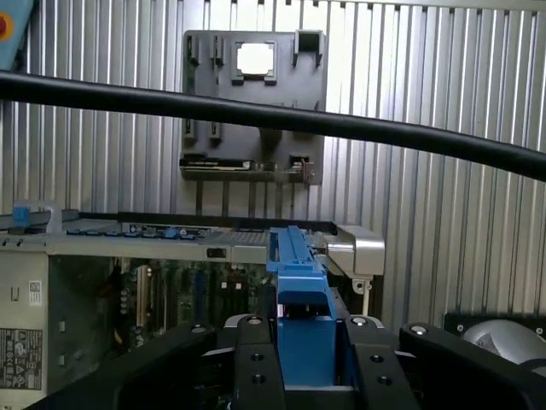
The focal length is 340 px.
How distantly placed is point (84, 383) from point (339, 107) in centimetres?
47.5

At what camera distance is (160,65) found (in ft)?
1.61

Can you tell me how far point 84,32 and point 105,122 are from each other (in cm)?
13.4

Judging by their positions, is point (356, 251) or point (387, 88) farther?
point (387, 88)

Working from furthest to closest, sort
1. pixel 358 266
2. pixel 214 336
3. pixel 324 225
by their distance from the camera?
pixel 324 225 > pixel 358 266 > pixel 214 336

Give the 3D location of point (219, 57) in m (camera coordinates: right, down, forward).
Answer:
(-0.074, -0.211, 0.467)

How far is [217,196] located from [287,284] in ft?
1.28

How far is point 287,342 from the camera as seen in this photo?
11.4 centimetres

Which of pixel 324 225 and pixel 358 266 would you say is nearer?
pixel 358 266

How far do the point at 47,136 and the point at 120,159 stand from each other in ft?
0.38

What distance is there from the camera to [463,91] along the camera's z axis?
49.1 cm

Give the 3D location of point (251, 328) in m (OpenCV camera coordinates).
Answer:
(-0.007, 0.038, 0.107)

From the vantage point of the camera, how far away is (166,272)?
48.9 centimetres

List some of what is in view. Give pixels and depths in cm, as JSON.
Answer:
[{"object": "fixture", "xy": [247, 149], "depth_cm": 48.4}]

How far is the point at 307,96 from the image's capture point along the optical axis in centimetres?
48.5

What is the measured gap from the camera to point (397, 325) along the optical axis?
0.51 meters

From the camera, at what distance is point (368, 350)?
92 mm

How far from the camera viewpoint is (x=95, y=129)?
1.625 ft
